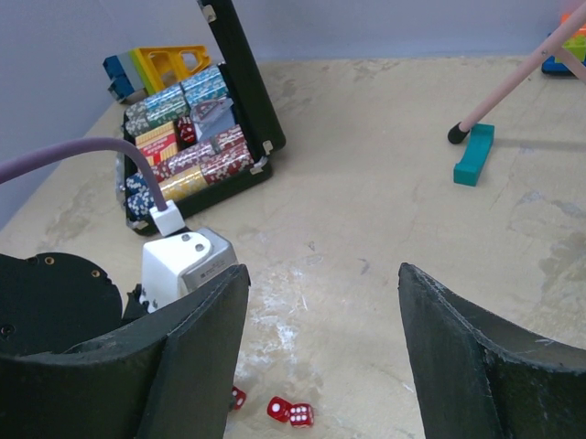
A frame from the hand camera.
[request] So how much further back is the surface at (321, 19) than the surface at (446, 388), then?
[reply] 57.1 cm
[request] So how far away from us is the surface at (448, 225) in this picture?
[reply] 41.8 cm
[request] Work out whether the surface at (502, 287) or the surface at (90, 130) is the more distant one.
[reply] the surface at (90, 130)
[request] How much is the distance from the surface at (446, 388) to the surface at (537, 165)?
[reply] 41.9 cm
